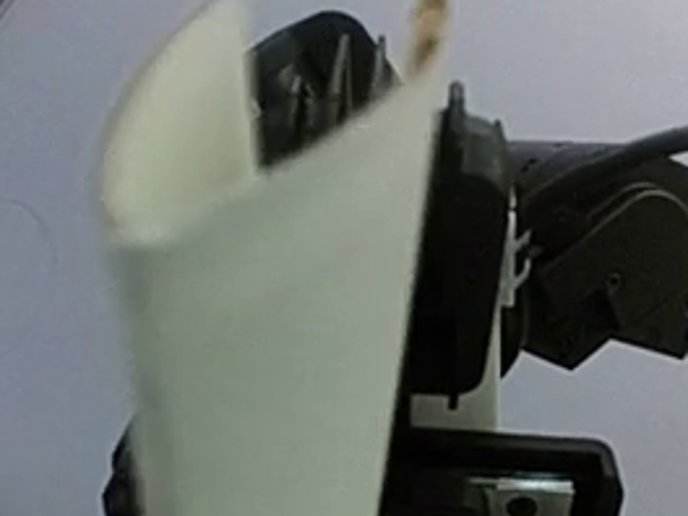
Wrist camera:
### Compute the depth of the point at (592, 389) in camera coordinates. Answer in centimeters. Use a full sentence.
Along the camera's viewing axis, the point at (592, 389) is 62.5 centimeters out.

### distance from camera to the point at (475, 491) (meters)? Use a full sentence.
Measured from the camera, the point at (475, 491) is 0.166 meters away.

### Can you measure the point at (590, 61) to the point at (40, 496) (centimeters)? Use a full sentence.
A straight line from the point at (590, 61) to the point at (40, 496) would be 55.4 centimeters long.

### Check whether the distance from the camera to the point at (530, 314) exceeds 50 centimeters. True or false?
false

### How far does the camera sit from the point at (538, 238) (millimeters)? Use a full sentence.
The point at (538, 238) sits 242 millimeters from the camera.

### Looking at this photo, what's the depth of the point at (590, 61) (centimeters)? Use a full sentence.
The point at (590, 61) is at a depth of 66.9 centimeters.

